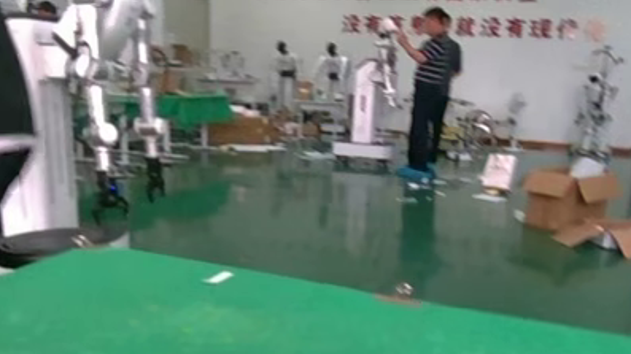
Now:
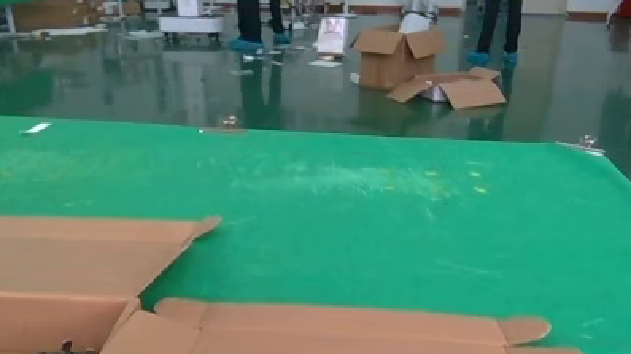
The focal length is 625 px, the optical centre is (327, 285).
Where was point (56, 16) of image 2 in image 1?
[243, 134]
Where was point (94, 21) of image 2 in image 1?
[275, 140]
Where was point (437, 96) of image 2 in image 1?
[608, 243]
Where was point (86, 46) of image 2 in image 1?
[264, 162]
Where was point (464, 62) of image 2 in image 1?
out of view
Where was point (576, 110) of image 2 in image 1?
out of view
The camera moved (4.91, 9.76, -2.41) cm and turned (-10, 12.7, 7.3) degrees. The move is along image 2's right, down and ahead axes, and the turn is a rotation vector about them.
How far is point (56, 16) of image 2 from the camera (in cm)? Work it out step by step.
Same point in image 1: (243, 134)
Lens distortion: small
Without the rotation = (243, 134) rotated by (10, -12.7, -7.3) degrees = (56, 21)
Disparity in y = 21 - 16 = 5 px, too small to triangulate
Estimated depth ≈ 600.9 cm
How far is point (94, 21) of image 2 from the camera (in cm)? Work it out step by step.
Same point in image 1: (275, 140)
Lens distortion: small
Without the rotation = (275, 140) rotated by (10, -12.7, -7.3) degrees = (95, 26)
Disparity in y = 26 - 21 = 5 px, too small to triangulate
Estimated depth ≈ 616.5 cm
